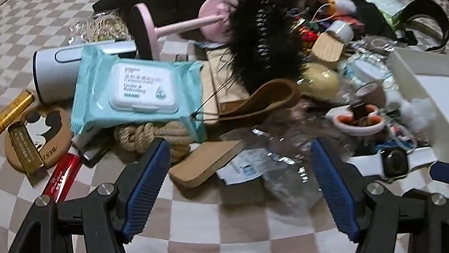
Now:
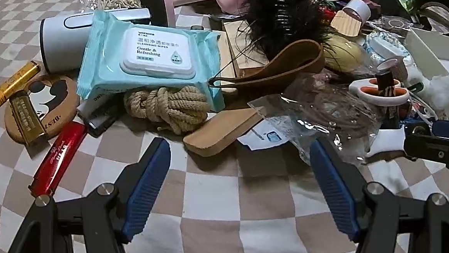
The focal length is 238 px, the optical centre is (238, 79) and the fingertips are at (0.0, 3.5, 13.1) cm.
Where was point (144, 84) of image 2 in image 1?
[131, 120]
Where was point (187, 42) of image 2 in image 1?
[171, 76]
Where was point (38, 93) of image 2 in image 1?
[34, 123]
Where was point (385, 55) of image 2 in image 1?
[365, 79]
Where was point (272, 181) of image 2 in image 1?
[250, 207]
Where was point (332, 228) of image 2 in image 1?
[303, 250]
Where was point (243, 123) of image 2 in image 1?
[225, 155]
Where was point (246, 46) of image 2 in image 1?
[227, 78]
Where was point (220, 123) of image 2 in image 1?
[203, 154]
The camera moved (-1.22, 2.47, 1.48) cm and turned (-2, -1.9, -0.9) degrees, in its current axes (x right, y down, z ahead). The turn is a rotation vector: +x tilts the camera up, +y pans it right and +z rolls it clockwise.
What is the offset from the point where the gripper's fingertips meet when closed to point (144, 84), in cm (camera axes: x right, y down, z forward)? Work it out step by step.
In image 1: (131, 120)
Lens distortion: too large to triangulate
Estimated depth ≈ 19.0 cm
Right of the camera ≈ -7.9 cm
Down from the camera ≈ 0.4 cm
From the fingertips = (right, down, depth) - fingertips = (-7.9, 0.4, 19.0) - (0.0, 3.5, 13.1) = (-7.9, -3.1, 5.9) cm
Would the fingertips close on that exact spot? no
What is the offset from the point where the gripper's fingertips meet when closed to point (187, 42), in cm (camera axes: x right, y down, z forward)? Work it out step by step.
In image 1: (171, 76)
Lens distortion: small
Without the rotation = (171, 76) rotated by (2, 1.9, 0.9) degrees = (179, 67)
Shift in y = 67 - 42 = 25 px
Pixels from centre = 67 - 79 = -12 px
Depth = (focal length × move down - pixels from centre × move ahead) / shift = (238 × 2.47 - (-12) × 1.48) / 25 = (587.86 - (-17.76)) / 25 = 605.62 / 25 = 24.2 cm
Right of the camera ≈ -5.3 cm
Down from the camera ≈ -3.9 cm
From the fingertips = (right, down, depth) - fingertips = (-5.3, -3.9, 24.2) - (0.0, 3.5, 13.1) = (-5.3, -7.4, 11.1) cm
Would the fingertips close on that exact spot? no
